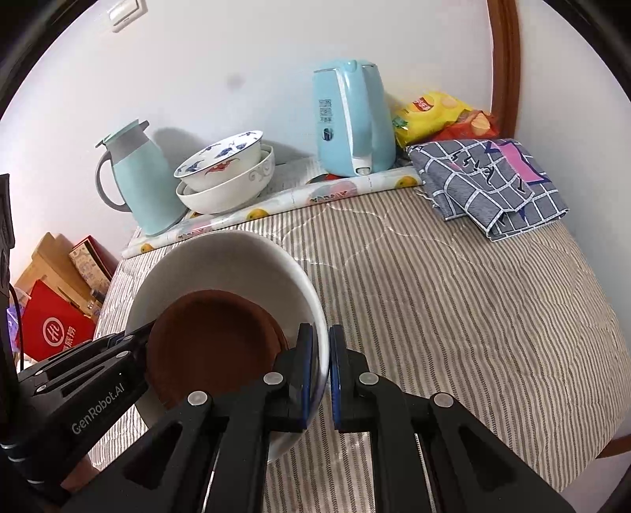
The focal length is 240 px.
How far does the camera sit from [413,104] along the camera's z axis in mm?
392

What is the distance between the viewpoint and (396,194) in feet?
1.20

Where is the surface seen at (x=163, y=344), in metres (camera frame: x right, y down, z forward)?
(-0.082, 0.039, 0.103)

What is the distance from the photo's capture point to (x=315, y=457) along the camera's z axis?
171 mm

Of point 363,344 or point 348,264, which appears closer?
point 363,344

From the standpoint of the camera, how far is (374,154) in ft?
1.19

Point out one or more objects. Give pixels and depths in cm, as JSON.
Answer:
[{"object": "white bowl", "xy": [221, 268], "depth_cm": 13.6}]

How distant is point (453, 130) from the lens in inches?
14.02

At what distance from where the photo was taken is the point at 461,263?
268mm

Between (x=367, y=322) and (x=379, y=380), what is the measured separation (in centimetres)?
17.5

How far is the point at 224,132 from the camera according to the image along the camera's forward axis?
0.43 m

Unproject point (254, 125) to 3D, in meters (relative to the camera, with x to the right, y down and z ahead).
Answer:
(-0.140, -0.304, 0.437)

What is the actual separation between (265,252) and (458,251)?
0.860 feet

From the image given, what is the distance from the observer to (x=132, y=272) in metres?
0.38

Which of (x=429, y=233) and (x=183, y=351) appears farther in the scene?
(x=429, y=233)

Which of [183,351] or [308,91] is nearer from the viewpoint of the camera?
[183,351]

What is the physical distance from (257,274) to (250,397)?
0.251 ft

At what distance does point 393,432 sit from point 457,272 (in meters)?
0.26
